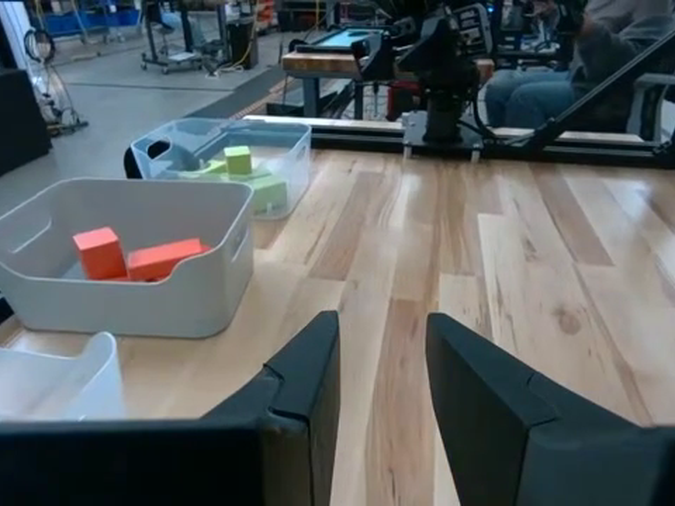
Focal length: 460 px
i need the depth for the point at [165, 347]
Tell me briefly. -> Estimated at 36 centimeters.
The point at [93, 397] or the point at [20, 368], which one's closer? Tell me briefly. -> The point at [93, 397] is in front.
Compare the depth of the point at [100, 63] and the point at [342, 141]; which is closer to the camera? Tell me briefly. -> The point at [342, 141], by the look of it.
